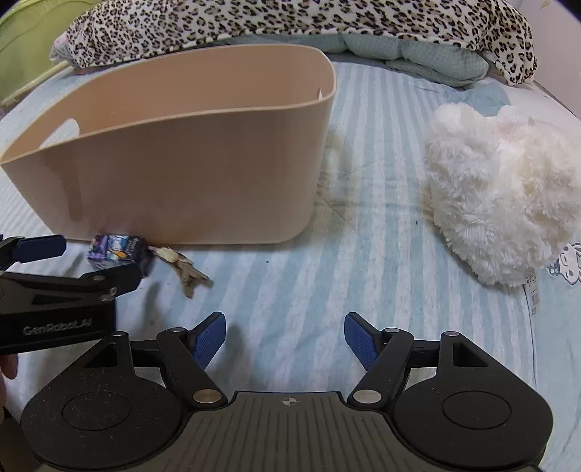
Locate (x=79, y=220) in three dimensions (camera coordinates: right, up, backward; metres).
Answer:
(-0.173, 0.029, -0.174)

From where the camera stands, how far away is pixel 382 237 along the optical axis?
0.719 feet

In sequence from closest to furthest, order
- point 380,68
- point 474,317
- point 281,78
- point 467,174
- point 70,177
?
1. point 70,177
2. point 467,174
3. point 474,317
4. point 281,78
5. point 380,68

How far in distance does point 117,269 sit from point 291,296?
0.12m

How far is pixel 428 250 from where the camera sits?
0.21 meters

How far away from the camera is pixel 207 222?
17.9 centimetres

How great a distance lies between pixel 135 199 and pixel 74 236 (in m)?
0.11

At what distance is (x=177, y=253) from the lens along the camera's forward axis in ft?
0.62

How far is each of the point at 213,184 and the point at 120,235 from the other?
10.3cm

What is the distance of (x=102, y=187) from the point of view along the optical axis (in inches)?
5.65

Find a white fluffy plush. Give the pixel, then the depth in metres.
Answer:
(504,203), 0.151 metres

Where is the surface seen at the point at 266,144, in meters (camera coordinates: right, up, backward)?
(-0.011, 0.056, -0.129)

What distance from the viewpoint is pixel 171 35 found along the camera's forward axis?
49.7 centimetres

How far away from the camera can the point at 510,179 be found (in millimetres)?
148

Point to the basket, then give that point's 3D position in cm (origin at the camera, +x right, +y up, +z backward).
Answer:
(174,152), at (-6.0, 5.4, -12.7)

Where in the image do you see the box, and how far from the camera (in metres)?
(116, 254), 0.177 metres

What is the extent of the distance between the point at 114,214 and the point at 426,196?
11.09 inches

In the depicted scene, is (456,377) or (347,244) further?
(347,244)

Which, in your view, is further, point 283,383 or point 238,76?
point 238,76

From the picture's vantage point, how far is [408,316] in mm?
182
